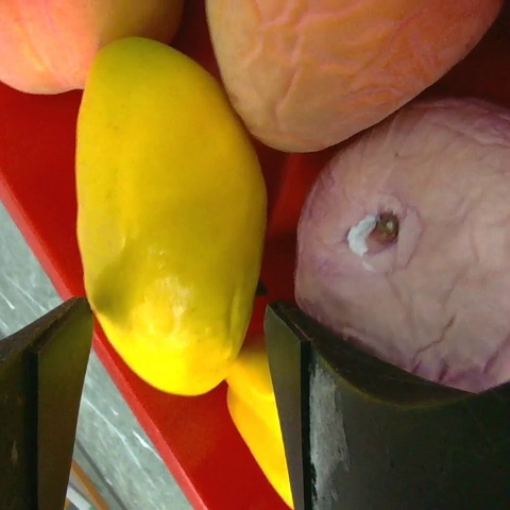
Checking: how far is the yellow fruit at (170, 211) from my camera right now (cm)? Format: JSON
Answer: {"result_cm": 11}
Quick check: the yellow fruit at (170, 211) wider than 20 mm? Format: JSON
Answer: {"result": true}
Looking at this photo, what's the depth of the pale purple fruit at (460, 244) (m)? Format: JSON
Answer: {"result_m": 0.09}
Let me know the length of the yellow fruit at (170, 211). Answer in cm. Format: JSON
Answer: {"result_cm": 10}
